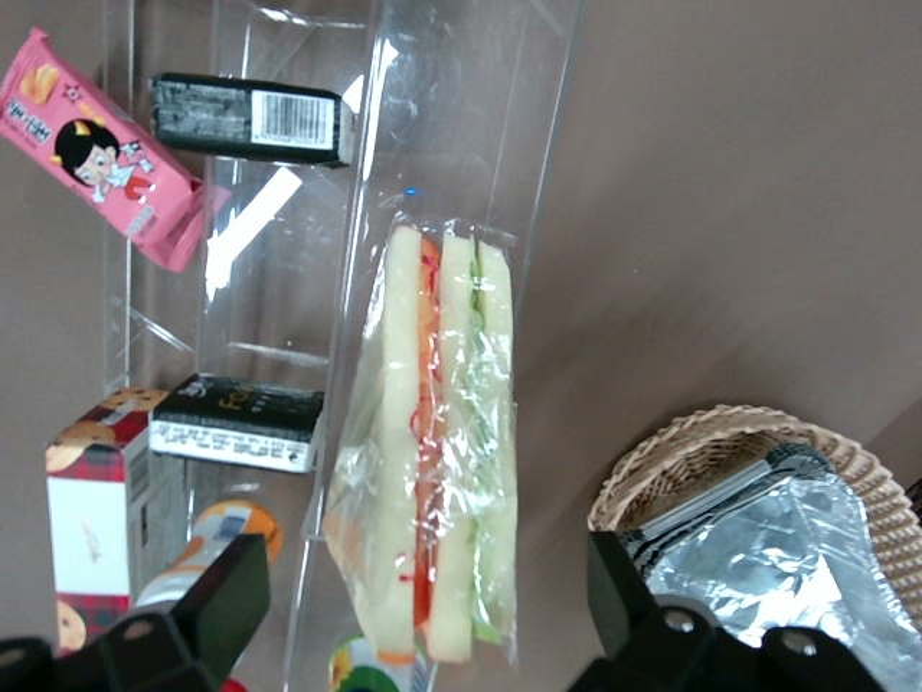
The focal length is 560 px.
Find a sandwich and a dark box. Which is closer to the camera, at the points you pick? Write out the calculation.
Sandwich: pixel (432, 476), depth ≈ 17.5 cm
Dark box: pixel (238, 423), depth ≈ 25.9 cm
Comparison: 17.5 < 25.9
Closer: sandwich
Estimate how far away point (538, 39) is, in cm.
34.5
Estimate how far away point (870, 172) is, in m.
0.376
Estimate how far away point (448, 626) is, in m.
0.158
